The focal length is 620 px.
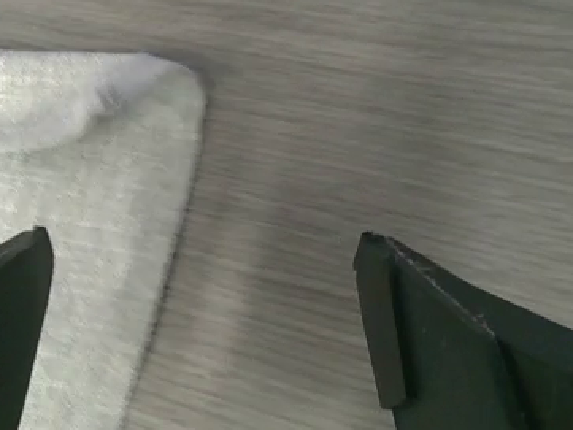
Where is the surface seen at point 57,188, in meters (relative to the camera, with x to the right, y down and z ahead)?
(-0.077, -0.009, 0.202)

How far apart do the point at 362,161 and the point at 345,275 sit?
0.034 metres

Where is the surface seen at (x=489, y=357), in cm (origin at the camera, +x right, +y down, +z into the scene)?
(2.7, 1.9, 8.8)

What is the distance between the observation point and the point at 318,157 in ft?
0.619

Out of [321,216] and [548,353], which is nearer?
[548,353]

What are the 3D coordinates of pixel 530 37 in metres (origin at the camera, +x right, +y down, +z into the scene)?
(0.069, -0.050, 0.180)

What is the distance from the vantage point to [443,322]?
10.5 cm

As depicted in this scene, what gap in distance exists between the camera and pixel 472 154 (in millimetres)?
182

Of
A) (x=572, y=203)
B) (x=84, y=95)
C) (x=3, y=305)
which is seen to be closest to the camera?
(x=3, y=305)

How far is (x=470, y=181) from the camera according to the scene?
18.2cm

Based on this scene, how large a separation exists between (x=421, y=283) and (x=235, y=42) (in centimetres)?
11.0

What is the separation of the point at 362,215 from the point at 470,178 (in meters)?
0.032

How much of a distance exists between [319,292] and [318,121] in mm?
51

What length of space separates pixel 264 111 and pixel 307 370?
0.258 feet

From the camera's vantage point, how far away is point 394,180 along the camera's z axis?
0.185 m

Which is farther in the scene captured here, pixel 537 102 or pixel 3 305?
pixel 537 102

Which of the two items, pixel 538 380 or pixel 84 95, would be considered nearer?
pixel 538 380

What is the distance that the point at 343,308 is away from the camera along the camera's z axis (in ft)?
0.613

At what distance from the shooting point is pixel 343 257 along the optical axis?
0.187 meters

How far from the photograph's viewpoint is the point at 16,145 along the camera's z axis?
0.205 meters

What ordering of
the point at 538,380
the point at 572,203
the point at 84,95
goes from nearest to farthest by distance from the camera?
1. the point at 538,380
2. the point at 572,203
3. the point at 84,95

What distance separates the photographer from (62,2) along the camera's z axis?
203 millimetres

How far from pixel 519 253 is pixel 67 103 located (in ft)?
0.484
